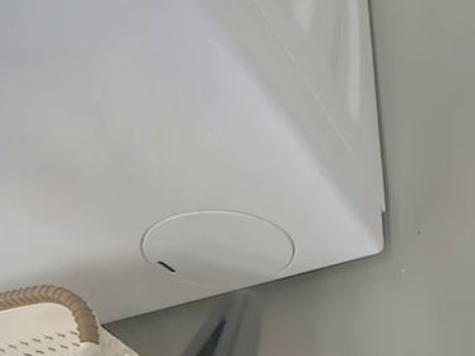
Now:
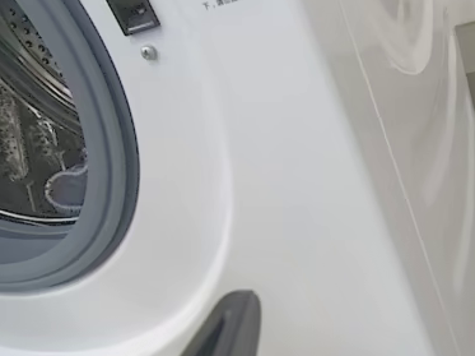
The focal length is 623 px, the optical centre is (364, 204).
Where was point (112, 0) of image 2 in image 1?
out of view
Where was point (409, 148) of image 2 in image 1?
out of view
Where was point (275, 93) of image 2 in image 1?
out of view
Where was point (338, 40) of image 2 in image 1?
out of view
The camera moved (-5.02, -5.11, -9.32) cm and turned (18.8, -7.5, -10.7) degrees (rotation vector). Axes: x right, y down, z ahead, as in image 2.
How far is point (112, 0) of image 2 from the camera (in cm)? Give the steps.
Match in image 1: out of view, so can't triangulate
Estimated depth ≈ 32.5 cm
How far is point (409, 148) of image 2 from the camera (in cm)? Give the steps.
Match in image 1: out of view, so can't triangulate
Estimated depth ≈ 42.3 cm
